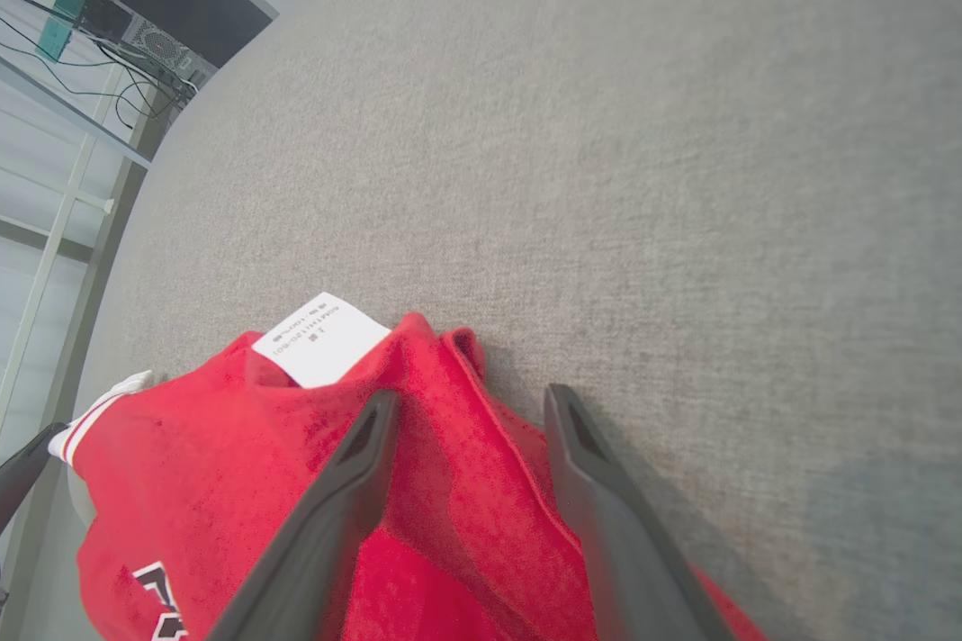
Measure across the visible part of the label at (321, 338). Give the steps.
Real size ~ 3.1 cm
Endpoints: (286, 371), (355, 308)
Size in pixels = sqrt((355 - 286)**2 + (371 - 308)**2) = 93 px
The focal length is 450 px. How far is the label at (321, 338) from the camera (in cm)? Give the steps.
Distance = focal length * real size / size in pixels = 450 * 3.1 / 93 = 15.0 cm
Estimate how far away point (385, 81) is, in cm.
18.4
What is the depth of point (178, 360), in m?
0.255
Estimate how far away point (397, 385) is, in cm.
12.3
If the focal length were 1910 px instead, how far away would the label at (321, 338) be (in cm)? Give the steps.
Distance = focal length * real size / size in pixels = 1910 * 3.1 / 93 = 63.7 cm
